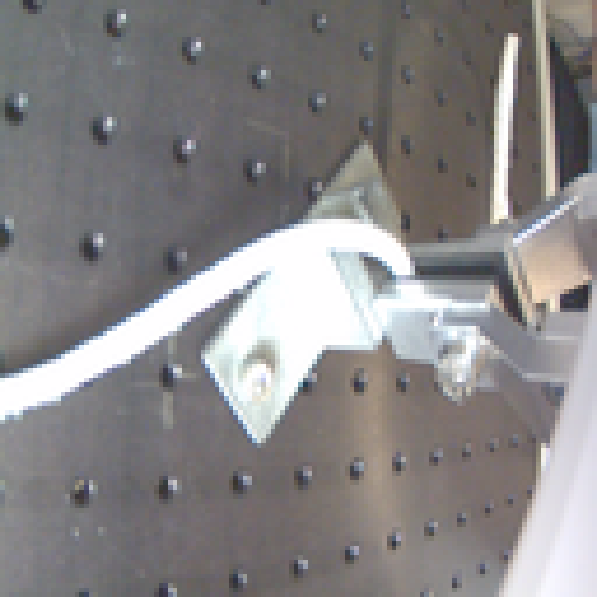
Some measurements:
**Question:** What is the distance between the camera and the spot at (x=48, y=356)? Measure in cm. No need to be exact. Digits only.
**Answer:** 11

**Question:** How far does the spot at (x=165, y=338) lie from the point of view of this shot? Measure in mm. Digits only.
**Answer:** 135

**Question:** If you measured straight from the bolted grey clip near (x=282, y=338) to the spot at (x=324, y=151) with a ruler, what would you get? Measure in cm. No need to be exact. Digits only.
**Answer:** 5

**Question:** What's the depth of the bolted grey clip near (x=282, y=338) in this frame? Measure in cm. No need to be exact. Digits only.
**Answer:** 15

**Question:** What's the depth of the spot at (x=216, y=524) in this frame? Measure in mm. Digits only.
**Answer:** 142

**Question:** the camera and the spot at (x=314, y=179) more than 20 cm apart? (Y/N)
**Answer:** N

